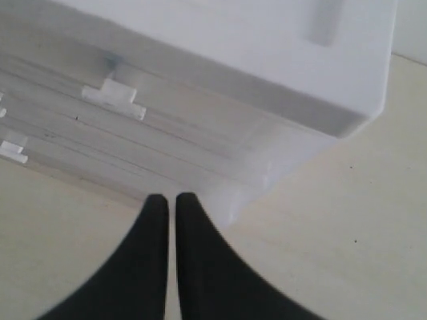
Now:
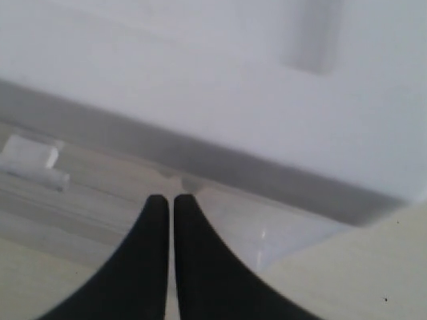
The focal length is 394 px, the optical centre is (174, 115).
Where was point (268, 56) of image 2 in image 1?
[295, 32]
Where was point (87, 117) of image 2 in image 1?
[189, 61]
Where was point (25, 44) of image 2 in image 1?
[155, 16]
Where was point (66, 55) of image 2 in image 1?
[179, 25]
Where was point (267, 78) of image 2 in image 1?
[294, 45]
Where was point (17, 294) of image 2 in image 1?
[58, 219]
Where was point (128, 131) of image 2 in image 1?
[212, 71]
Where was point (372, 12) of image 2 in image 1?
[358, 9]
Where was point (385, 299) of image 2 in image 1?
[355, 240]
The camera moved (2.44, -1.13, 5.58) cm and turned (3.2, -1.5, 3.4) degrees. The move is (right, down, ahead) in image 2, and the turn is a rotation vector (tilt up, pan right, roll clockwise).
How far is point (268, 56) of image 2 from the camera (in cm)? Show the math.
Same point in image 1: (295, 32)
Lens distortion: small
Corrected for the turn = (295, 32) rotated by (-3.2, 1.5, -3.4) degrees = (301, 47)
Parallax in x = 301 - 268 = 33 px
Pixels from centre = 301 - 174 = 127 px
Depth = (focal length · move right - pixels from centre · move ahead) / parallax = (394 · 2.44 - 127 · 5.58) / 33 = (961.36 - 708.66) / 33 = 252.7 / 33 = 7.7 cm
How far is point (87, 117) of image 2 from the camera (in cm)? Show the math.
Same point in image 1: (189, 61)
Lens distortion: small
Corrected for the turn = (189, 61) rotated by (-3.2, 1.5, -3.4) degrees = (197, 82)
Parallax in x = 197 - 87 = 110 px
Pixels from centre = 197 - 174 = 23 px
Depth = (focal length · move right - pixels from centre · move ahead) / parallax = (394 · 2.44 - 23 · 5.58) / 110 = (961.36 - 128.34) / 110 = 833.02 / 110 = 7.6 cm
